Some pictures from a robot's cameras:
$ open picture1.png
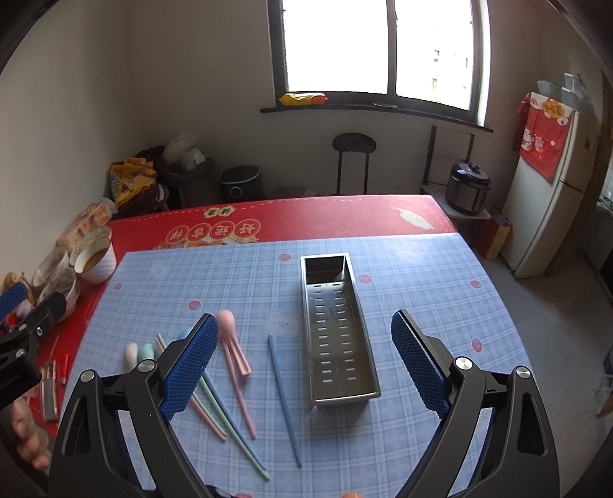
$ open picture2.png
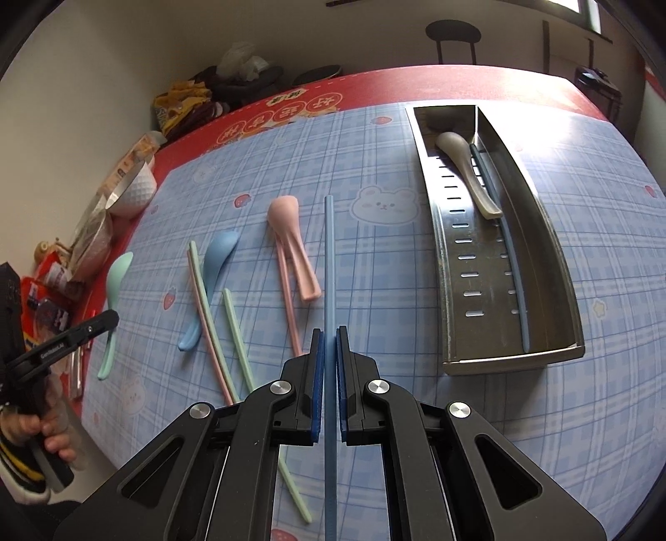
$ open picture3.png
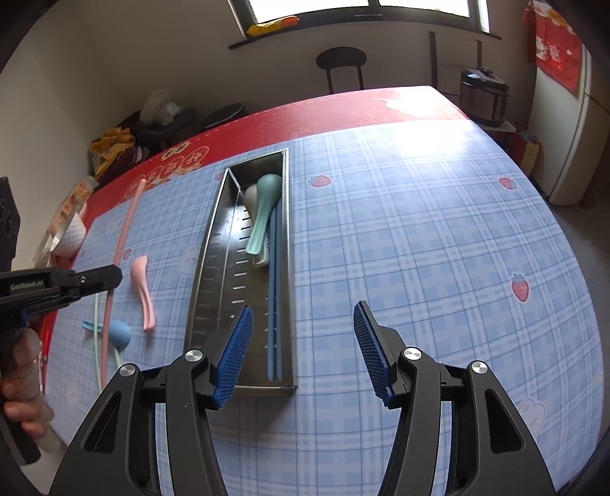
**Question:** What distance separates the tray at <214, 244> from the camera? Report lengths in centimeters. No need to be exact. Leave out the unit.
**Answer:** 25

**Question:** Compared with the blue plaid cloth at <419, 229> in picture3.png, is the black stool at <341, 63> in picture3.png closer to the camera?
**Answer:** no

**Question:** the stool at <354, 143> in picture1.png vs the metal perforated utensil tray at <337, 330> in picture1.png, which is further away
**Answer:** stool

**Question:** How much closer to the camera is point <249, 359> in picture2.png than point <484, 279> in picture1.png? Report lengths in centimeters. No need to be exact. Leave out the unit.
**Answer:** 23

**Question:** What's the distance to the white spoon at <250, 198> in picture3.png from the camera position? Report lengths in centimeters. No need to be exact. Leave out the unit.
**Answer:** 29

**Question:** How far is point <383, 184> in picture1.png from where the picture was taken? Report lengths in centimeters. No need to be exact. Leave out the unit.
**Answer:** 144

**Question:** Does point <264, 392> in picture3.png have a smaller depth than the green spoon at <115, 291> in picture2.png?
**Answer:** yes

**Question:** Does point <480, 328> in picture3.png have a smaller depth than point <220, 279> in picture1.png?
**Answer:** yes

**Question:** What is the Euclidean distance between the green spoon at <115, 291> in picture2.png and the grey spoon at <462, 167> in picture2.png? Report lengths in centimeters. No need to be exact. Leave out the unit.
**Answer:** 38

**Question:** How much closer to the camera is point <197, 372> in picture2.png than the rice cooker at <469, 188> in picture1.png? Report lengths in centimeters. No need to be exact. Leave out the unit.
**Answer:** 81

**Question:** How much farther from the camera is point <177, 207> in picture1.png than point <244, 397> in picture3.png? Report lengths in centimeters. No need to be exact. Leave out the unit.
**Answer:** 98

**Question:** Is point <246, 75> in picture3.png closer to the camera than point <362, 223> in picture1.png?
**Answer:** no

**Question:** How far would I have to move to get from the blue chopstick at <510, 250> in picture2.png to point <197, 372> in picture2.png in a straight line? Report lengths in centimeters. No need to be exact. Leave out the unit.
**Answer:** 30

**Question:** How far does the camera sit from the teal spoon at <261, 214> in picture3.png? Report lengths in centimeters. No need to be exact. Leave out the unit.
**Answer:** 27

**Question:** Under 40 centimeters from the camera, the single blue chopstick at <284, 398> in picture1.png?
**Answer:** yes

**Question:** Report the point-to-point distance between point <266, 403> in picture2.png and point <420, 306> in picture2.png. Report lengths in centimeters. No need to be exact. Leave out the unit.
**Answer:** 14

